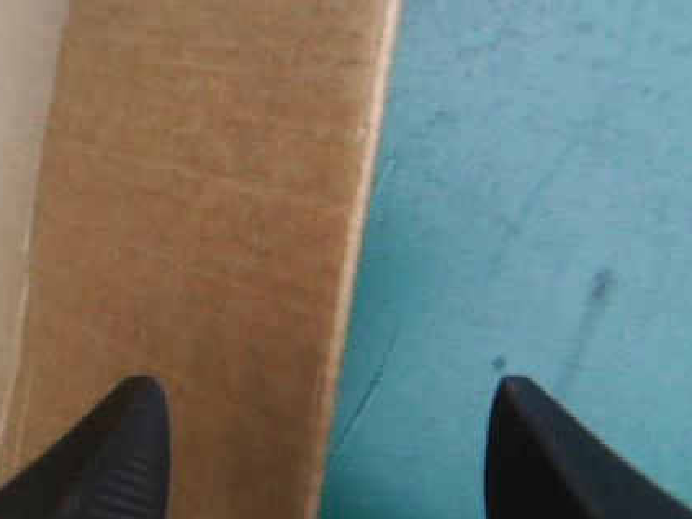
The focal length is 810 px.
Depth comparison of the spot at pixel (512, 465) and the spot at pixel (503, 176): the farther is the spot at pixel (503, 176).
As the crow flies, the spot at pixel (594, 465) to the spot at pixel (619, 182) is 0.159 meters.
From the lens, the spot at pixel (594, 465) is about 0.094 meters away.
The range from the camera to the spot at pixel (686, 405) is 0.246 meters.
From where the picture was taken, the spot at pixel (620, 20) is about 0.234 meters away.
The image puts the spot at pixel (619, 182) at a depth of 0.238 meters.
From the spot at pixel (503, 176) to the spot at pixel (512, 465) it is 0.138 meters.
